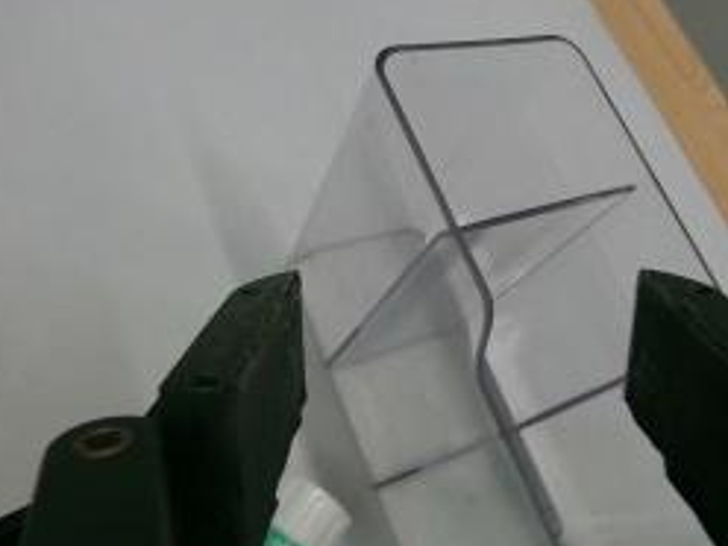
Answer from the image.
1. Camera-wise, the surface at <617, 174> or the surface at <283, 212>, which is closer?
The surface at <617, 174>
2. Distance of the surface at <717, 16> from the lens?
127.2 centimeters
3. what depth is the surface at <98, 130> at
22.5 centimeters
